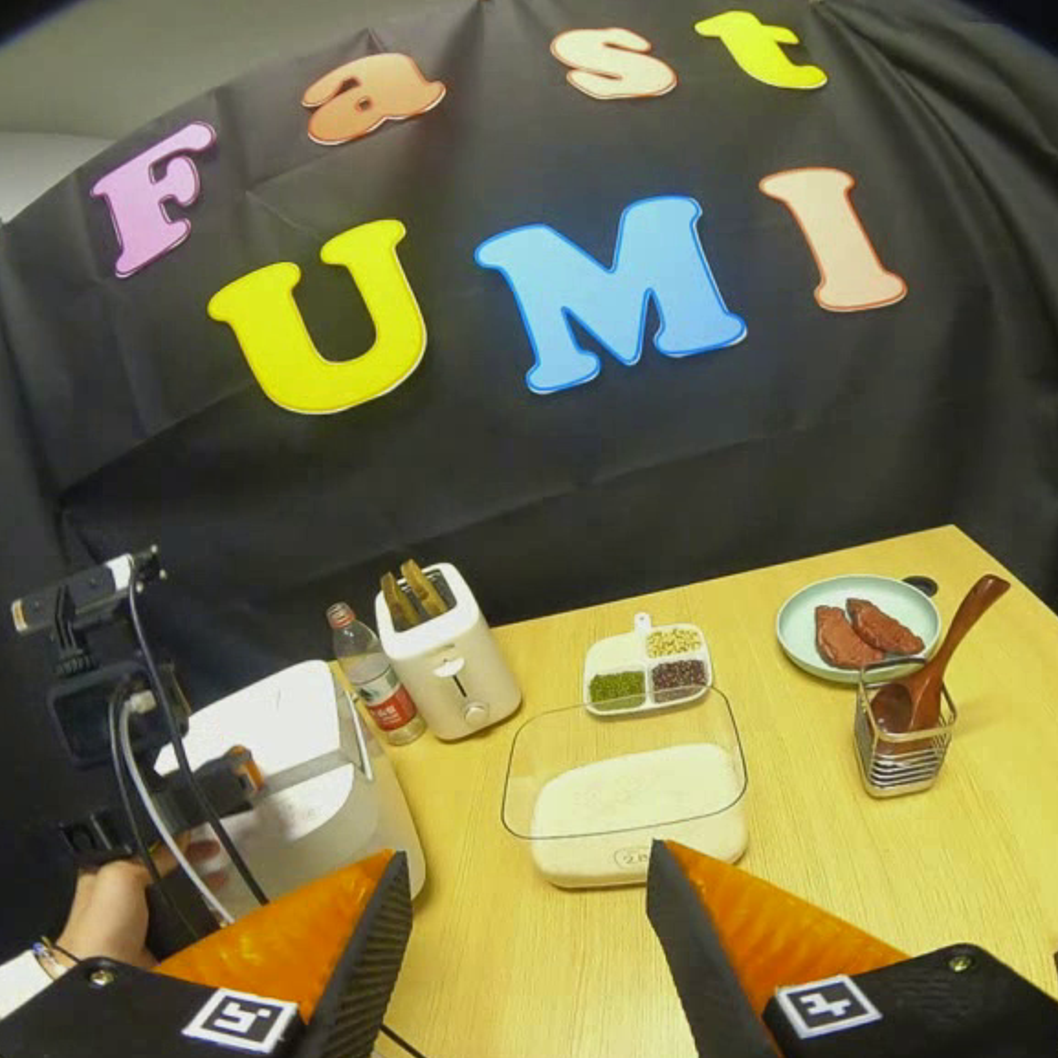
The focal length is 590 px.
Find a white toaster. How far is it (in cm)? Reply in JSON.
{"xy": [461, 684], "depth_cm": 69.0}
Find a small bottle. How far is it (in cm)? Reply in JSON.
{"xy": [362, 657], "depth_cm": 69.3}
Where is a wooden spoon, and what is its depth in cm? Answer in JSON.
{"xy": [908, 703], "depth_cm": 42.1}
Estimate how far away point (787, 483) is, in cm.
86.7
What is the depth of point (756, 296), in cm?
72.3
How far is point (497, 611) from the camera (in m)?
1.021
